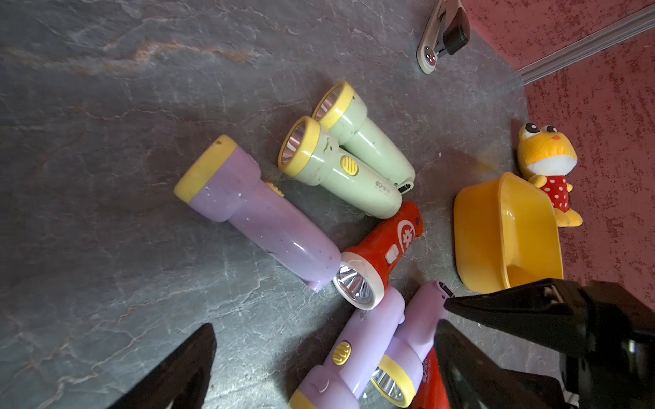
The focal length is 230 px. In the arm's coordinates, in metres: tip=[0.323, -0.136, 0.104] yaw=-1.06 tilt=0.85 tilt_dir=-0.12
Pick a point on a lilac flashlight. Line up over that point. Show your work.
Lilac flashlight: pixel (221, 188)
Where the gripper would land: (254, 295)
Offset right in the image ≈ -0.034 m
Offset up in the image ≈ 0.064 m
Image right, in the arm's axes = (cos(yaw), sin(yaw)) = (cos(-1.06), sin(-1.06)) = (0.489, -0.872)
Image up, in the arm's axes = (-sin(yaw), cos(yaw)) = (0.872, 0.489)
Move = offset right × image right + offset up × image up = -0.034 × (0.489, -0.872) + 0.064 × (0.872, 0.489) = (0.039, 0.061) m
New position = tip + move = (0.323, -0.136) + (0.039, 0.061) = (0.362, -0.075) m
Length of the move = √(0.039² + 0.061²) = 0.072 m
Lined up before moving (within 0.02 m)? 0.072 ≥ 0.02, so no
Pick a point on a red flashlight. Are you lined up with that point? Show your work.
Red flashlight: pixel (369, 261)
Where the gripper would land: (254, 295)
Offset right in the image ≈ 0.077 m
Offset up in the image ≈ 0.022 m
Image right, in the arm's axes = (cos(yaw), sin(yaw)) = (cos(-1.06), sin(-1.06)) = (0.489, -0.872)
Image up, in the arm's axes = (-sin(yaw), cos(yaw)) = (0.872, 0.489)
Move = offset right × image right + offset up × image up = 0.077 × (0.489, -0.872) + 0.022 × (0.872, 0.489) = (0.057, -0.056) m
New position = tip + move = (0.323, -0.136) + (0.057, -0.056) = (0.380, -0.192) m
Length of the move = √(0.057² + (-0.056)²) = 0.080 m
Lined up (within 0.02 m)? 0.080 ≥ 0.02, so no
